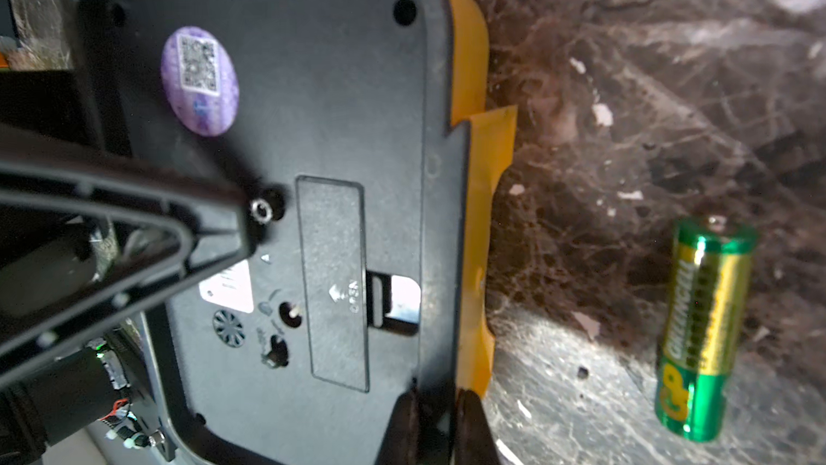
(1) How far off is the battery at column 703, row 331 from the fingertips in each gripper direction in centimeters? Reply in plain English.
Solution: The three-part move needed to put the fingertips on the battery at column 703, row 331 is 5.8 centimetres to the right, 2.9 centimetres up and 0.3 centimetres back.
(2) In a straight line, how far is the yellow-and-black plastic alarm clock at column 276, row 89 from the fingertips in centimeters? Reply in plain English.
Solution: The straight-line distance between the gripper tips and the yellow-and-black plastic alarm clock at column 276, row 89 is 8.6 centimetres.
(3) Is 15 centimetres more than the distance from the fingertips to the purple sticker at column 199, row 81?
Solution: yes
